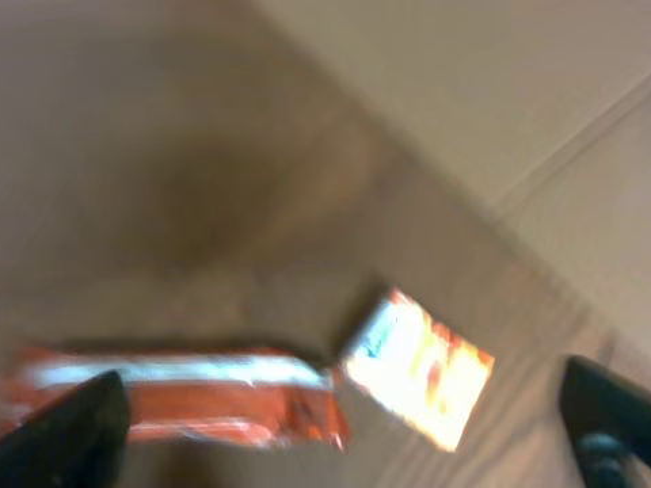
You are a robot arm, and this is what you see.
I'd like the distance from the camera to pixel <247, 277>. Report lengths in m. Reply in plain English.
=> Pixel <247, 277> sits 0.270 m from the camera.
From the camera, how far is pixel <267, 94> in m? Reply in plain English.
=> The estimated depth of pixel <267, 94> from the camera is 0.323 m.
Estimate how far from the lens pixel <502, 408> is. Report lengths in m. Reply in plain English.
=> The distance between the lens and pixel <502, 408> is 0.272 m.
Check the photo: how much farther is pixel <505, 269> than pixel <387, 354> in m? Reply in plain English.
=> The depth gap between pixel <387, 354> and the farther pixel <505, 269> is 0.074 m.
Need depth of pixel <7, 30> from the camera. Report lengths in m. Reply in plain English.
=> Seen from the camera, pixel <7, 30> lies at a depth of 0.296 m.
